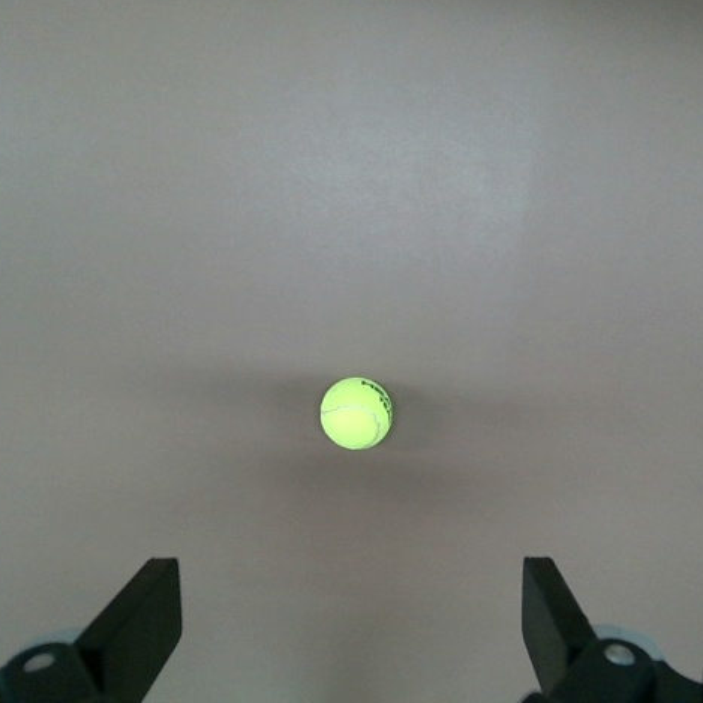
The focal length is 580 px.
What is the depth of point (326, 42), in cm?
50.8
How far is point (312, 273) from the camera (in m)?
0.544
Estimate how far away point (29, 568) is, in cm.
59.8
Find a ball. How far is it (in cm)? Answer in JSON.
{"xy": [357, 403], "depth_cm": 49.5}
